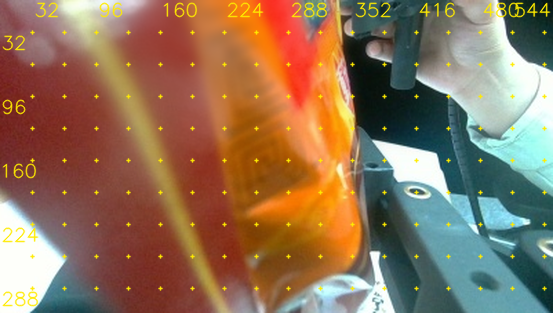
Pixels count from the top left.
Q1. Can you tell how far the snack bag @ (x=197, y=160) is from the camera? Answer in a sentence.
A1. The z-distance from the camera to the snack bag @ (x=197, y=160) is 5 cm.

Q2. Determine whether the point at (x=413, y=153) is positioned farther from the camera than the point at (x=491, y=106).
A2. yes

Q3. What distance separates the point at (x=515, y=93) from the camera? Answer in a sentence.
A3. From the lens, the point at (x=515, y=93) is about 28 cm away.

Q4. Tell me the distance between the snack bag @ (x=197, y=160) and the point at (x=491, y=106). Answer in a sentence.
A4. The 3D distance between the snack bag @ (x=197, y=160) and the point at (x=491, y=106) comes to 33 cm.

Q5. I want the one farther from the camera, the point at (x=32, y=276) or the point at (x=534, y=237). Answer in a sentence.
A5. Of the pair the point at (x=32, y=276) and the point at (x=534, y=237), the one farther out is the point at (x=32, y=276).

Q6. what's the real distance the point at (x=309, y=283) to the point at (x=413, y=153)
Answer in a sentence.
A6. Going straight from the point at (x=309, y=283) to the point at (x=413, y=153) covers 49 cm.

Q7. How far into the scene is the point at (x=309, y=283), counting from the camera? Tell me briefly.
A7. The point at (x=309, y=283) sits 7 cm from the camera.

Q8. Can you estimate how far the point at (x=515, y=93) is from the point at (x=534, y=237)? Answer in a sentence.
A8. The direct distance between the point at (x=534, y=237) and the point at (x=515, y=93) works out to 29 cm.

